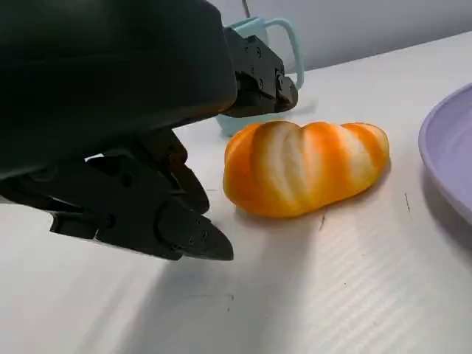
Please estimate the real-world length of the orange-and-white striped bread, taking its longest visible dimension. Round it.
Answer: 0.09 m or so.
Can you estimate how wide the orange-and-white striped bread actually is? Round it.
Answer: About 0.05 m.
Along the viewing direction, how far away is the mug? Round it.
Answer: 0.25 m.
